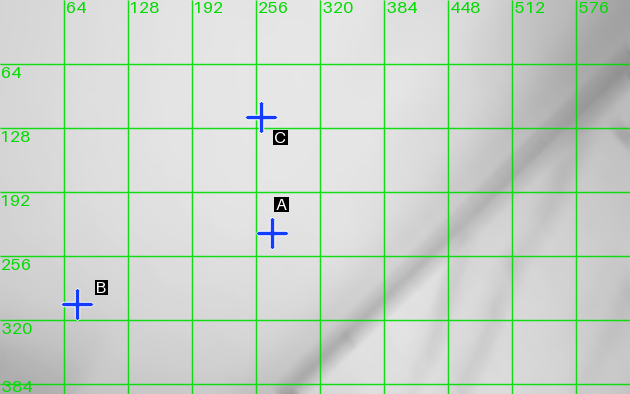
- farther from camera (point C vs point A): Point A.
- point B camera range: 19 inches.
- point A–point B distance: 7 inches.
